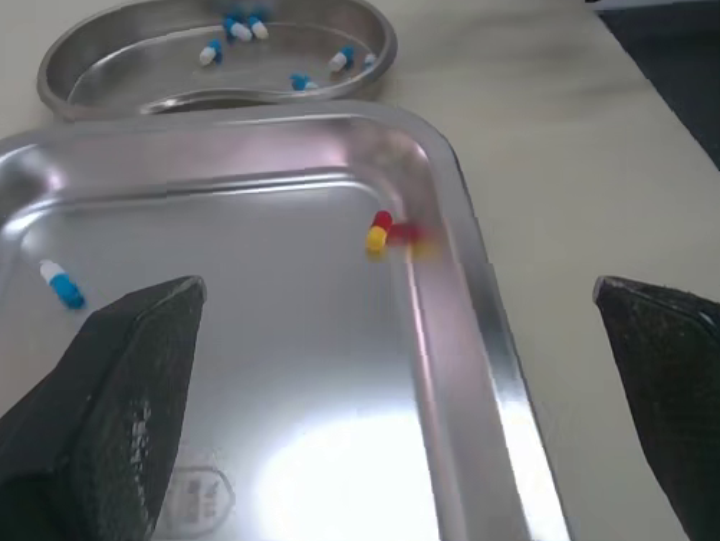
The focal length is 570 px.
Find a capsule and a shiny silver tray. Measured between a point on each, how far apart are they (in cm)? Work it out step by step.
Capsule: at (68, 291), depth ~ 21.2 cm
Shiny silver tray: at (125, 61), depth ~ 33.1 cm
Difference in the image plane ~ 12.8 cm
Depth difference = 33.1 - 21.2 = 11.9 cm
Straight-line distance = sqrt(difference in the image plane**2 + depth difference**2) = sqrt(12.8**2 + 11.9**2) = 17.5 cm
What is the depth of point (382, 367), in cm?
19.4
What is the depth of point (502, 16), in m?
0.34
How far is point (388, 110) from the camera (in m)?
0.24
